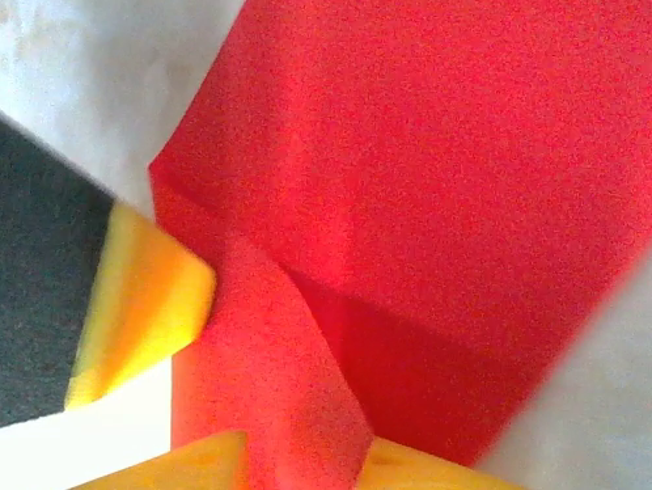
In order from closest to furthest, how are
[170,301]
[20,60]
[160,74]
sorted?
[170,301] → [160,74] → [20,60]

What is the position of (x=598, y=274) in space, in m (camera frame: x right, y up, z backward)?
(0.042, -0.005, -0.081)

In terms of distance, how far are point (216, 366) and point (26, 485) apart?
86mm

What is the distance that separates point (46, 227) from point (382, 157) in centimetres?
6.0

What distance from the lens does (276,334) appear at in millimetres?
105

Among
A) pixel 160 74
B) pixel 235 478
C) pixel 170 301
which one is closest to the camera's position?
pixel 235 478

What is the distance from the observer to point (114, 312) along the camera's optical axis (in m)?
0.083

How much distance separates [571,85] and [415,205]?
0.102ft

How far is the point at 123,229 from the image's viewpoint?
0.082 m

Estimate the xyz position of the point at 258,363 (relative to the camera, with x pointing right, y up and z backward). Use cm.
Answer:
(-1.4, -2.5, -10.6)

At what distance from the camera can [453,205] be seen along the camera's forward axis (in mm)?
93

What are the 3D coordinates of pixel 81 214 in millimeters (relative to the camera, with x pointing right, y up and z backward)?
(-38, 5, -77)

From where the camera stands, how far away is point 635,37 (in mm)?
82

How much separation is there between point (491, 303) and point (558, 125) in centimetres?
3.1

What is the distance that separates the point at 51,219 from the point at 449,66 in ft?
0.238

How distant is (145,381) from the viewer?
0.125 m

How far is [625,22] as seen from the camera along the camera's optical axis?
8.3 cm

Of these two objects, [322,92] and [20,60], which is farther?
[20,60]

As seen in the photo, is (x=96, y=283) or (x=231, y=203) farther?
(x=231, y=203)

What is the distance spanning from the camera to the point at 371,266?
99mm

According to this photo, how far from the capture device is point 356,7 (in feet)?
0.348

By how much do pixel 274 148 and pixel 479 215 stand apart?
4.6 cm

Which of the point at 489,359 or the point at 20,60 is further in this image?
the point at 20,60
